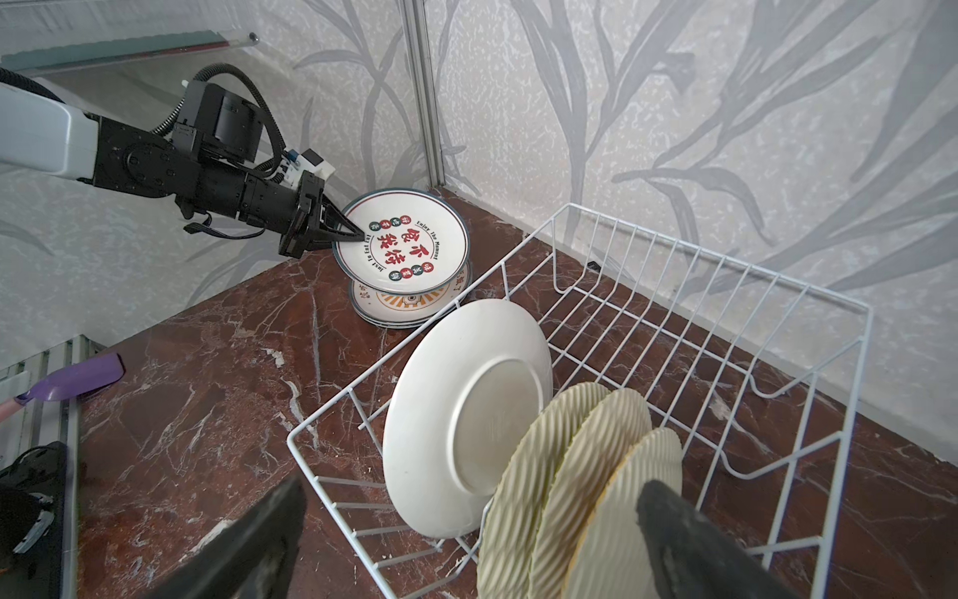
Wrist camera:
- the larger plain-backed white ceramic plate at (466, 415) forward offset from the gripper tips along the gripper's pointing direction (millimeters): 136
